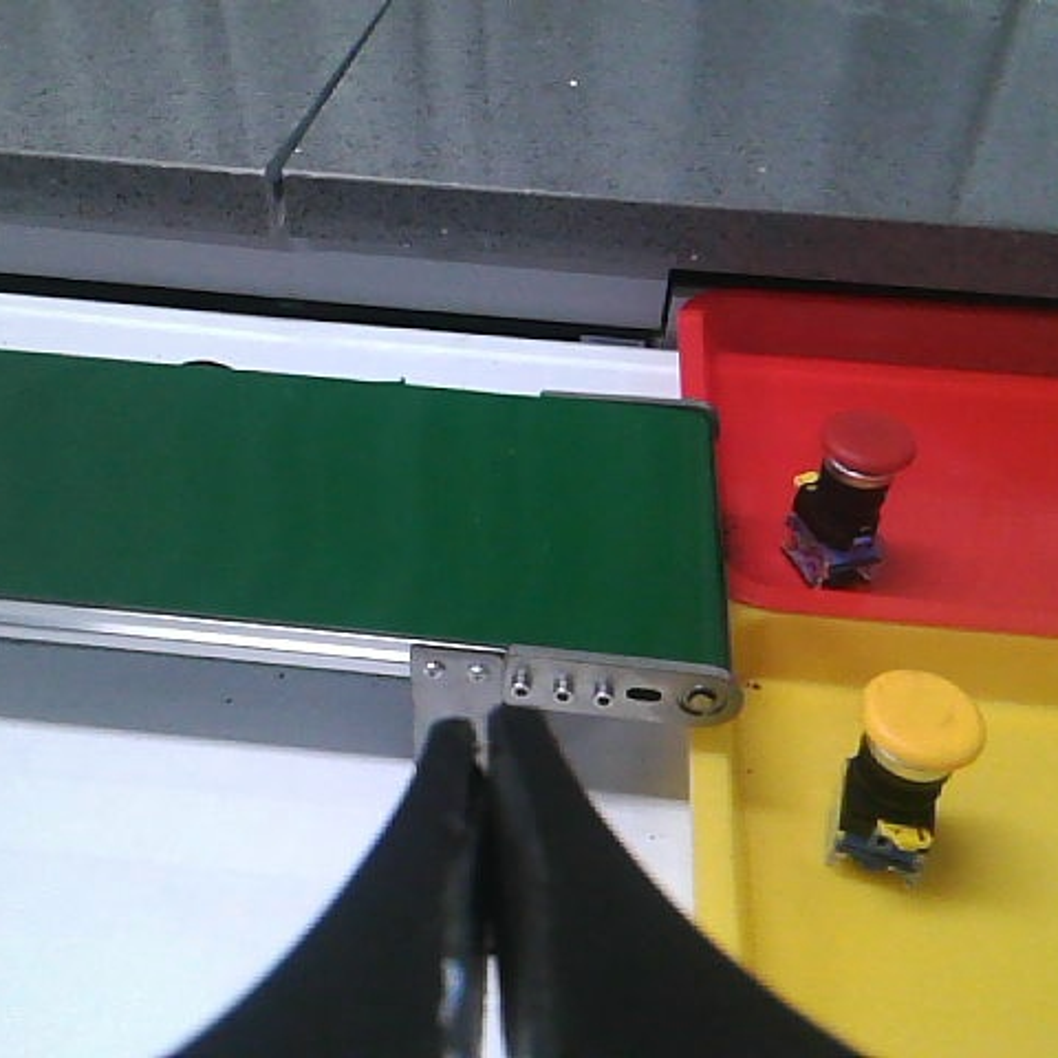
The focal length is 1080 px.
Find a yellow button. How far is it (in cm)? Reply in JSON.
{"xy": [926, 726], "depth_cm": 34.1}
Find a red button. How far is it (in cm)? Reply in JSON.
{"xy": [867, 441], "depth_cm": 44.5}
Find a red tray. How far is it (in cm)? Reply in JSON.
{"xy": [1039, 512], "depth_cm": 52.8}
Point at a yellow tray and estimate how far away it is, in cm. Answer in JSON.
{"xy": [1039, 942], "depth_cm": 36.5}
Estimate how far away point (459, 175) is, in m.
0.60
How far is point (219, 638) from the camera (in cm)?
38.3
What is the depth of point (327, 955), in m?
0.07
